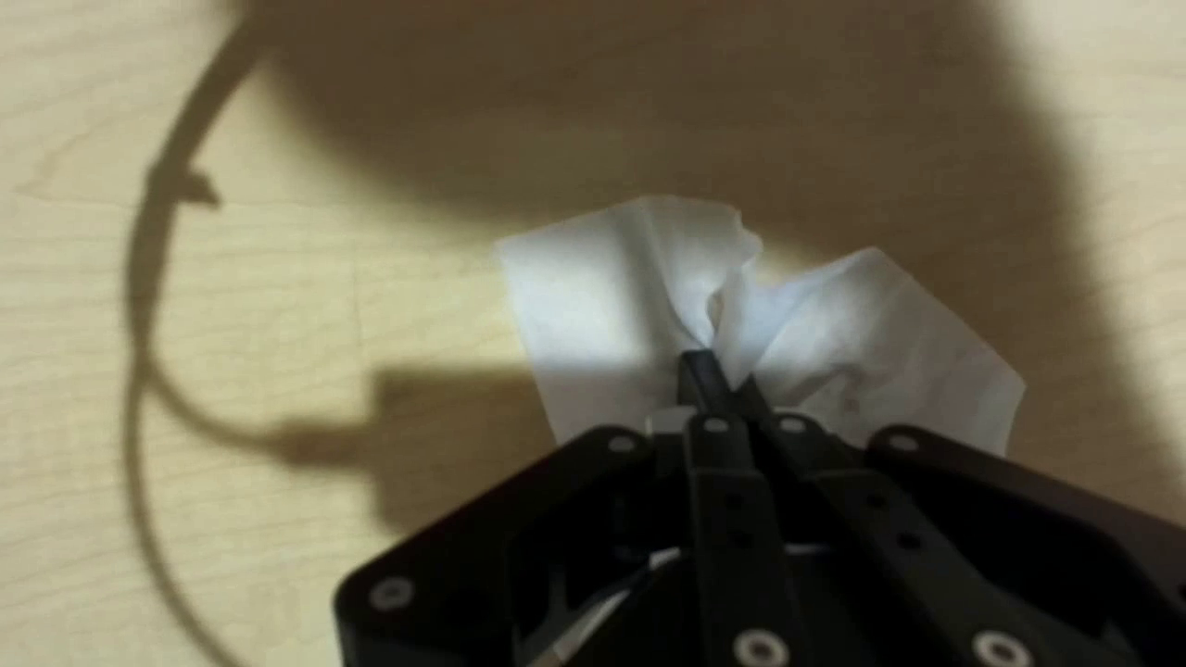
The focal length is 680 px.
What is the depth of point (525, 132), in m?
0.174
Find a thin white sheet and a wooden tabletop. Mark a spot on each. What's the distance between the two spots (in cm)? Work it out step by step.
Thin white sheet: pixel (594, 296), depth ~ 17.6 cm
Wooden tabletop: pixel (278, 306), depth ~ 18.2 cm
Offset across the image ~ 8.4 cm
Depth offset = 18.2 - 17.6 = 0.6 cm
Distance = sqrt(offset across the image**2 + depth offset**2) = sqrt(8.4**2 + 0.6**2) = 8.4 cm
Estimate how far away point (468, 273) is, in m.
0.178
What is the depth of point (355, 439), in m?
0.183
